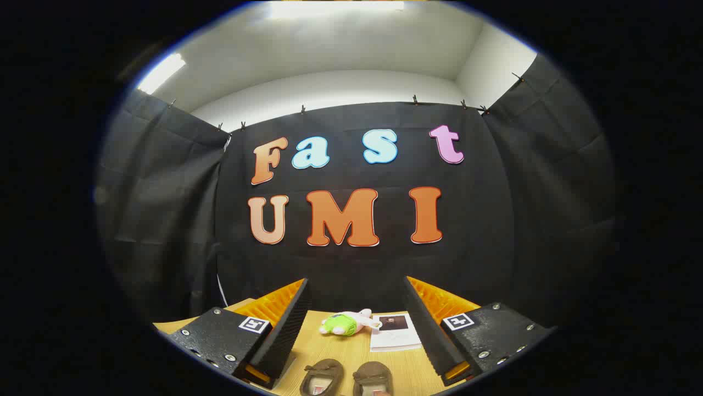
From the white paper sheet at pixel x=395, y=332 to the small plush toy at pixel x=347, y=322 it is 17.3 cm.
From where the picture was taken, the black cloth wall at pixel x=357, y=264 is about 84.2 cm away.
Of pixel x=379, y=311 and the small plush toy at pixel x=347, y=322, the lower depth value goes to the small plush toy at pixel x=347, y=322.
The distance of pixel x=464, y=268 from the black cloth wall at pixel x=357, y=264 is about 56.4 cm.
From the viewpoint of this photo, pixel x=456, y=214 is 83.6 cm away.
